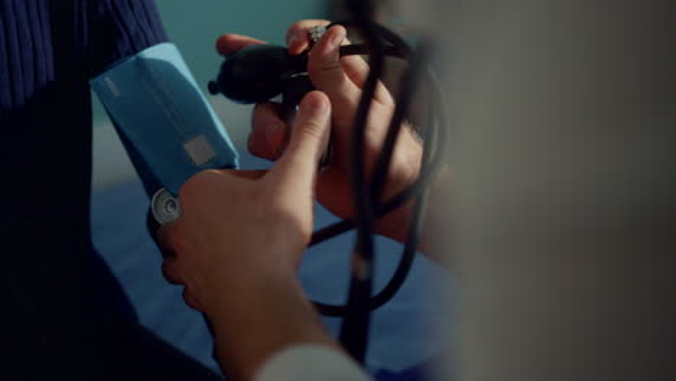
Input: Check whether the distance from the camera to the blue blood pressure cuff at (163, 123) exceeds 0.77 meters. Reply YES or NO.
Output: NO
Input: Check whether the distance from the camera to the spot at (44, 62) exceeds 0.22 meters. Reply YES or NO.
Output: YES
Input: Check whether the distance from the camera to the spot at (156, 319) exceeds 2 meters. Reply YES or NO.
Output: NO
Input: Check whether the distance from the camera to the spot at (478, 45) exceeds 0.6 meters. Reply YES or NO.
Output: NO
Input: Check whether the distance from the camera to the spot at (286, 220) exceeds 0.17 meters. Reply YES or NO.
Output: YES
